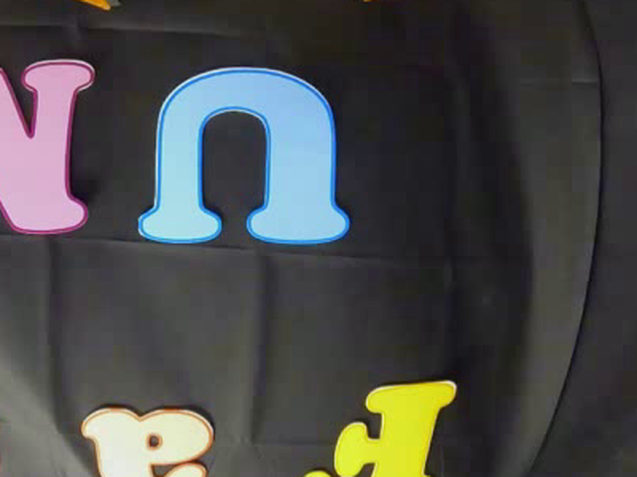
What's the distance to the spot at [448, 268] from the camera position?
approximately 32.7 inches
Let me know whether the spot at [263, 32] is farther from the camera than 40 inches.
no
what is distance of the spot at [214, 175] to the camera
approximately 27.8 inches
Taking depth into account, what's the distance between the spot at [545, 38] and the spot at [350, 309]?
approximately 22.8 inches
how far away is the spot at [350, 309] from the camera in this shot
approximately 31.0 inches
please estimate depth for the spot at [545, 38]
approximately 27.6 inches
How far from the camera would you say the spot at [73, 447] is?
approximately 27.0 inches
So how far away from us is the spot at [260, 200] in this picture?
approximately 28.7 inches
